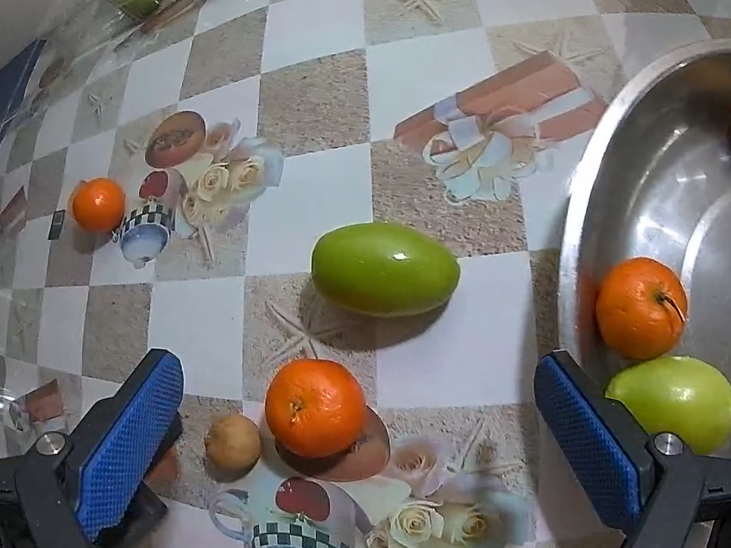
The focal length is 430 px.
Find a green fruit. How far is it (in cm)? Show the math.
Location: (371, 268)
Edges: (312, 269), (459, 269)
Apparent size = 459 - 312 = 147 px
Actual size ≈ 5.5 cm
Distance from the camera = focal length × actual size / apparent size = 430 × 5.5 / 147 = 16.1 cm
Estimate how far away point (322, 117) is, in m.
0.215
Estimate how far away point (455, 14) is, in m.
0.207
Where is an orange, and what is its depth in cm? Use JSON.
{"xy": [313, 402], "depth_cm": 14.2}
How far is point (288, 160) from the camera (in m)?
0.214
